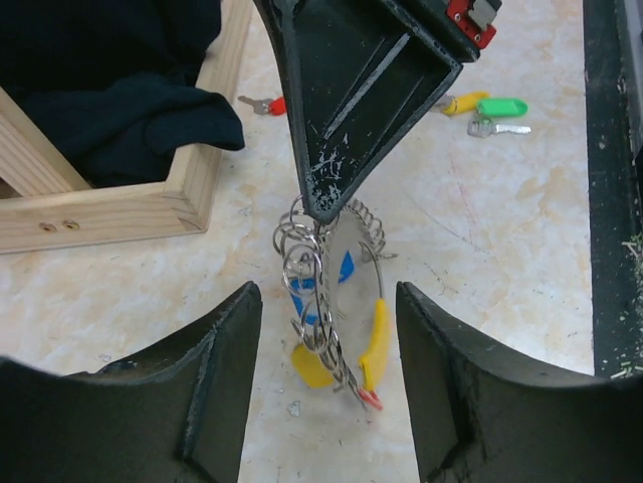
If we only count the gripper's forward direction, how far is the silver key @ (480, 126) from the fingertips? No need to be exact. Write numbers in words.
Twenty-three centimetres

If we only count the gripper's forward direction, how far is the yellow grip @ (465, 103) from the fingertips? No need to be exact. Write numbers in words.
Twenty-six centimetres

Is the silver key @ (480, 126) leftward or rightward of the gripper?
Right

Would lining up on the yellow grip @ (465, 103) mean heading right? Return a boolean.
True

